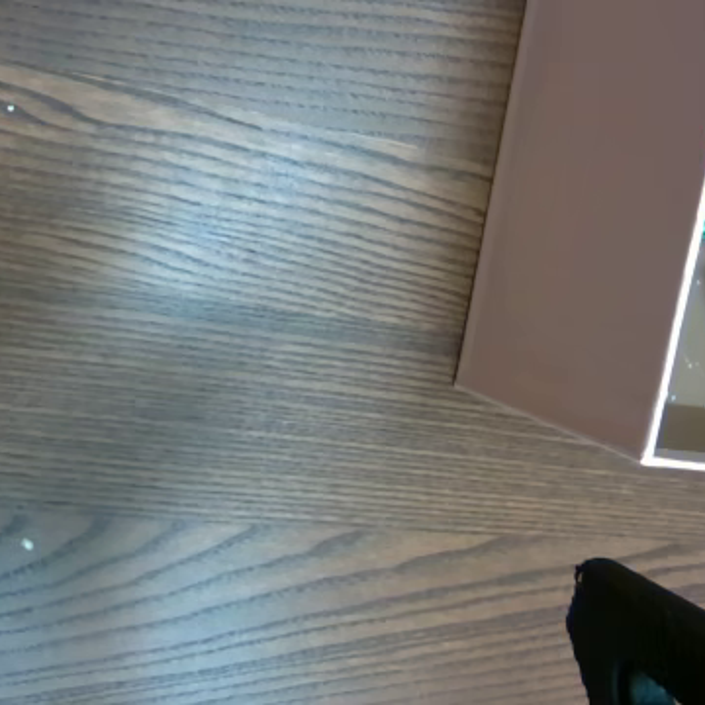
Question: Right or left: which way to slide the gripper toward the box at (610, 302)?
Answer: Right.

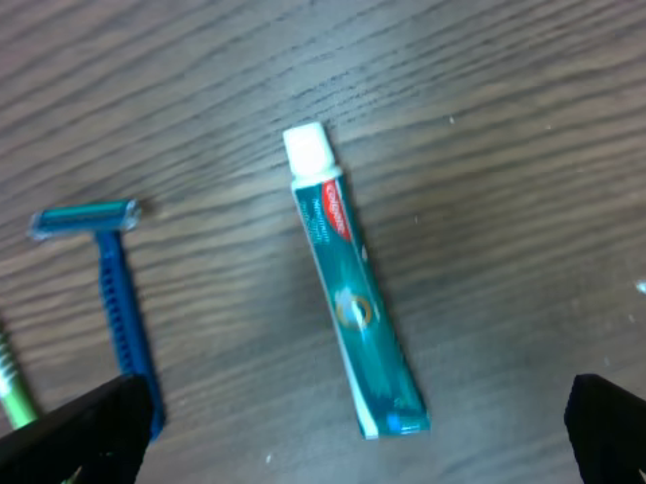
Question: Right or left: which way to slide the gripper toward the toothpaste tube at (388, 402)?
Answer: Right.

